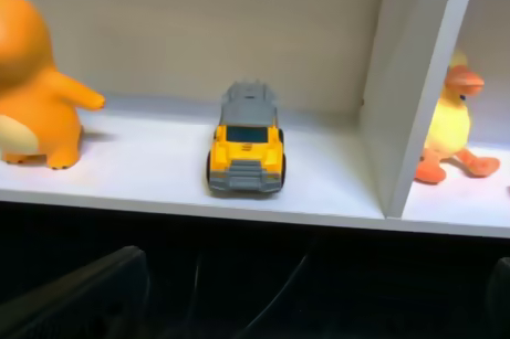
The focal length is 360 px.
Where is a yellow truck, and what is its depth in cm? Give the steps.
Position in the image: (247, 157)
Edges: (213, 135), (282, 137)
Apparent size = sqrt((282 - 213)**2 + (137 - 135)**2) = 69 px
Real size ~ 5.3 cm
Distance from the camera = focal length * real size / apparent size = 360 * 5.3 / 69 = 27.7 cm
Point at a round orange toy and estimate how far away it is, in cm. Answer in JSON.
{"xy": [31, 96], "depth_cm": 26.8}
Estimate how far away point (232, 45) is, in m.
0.411
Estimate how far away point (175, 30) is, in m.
0.403
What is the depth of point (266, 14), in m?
0.394
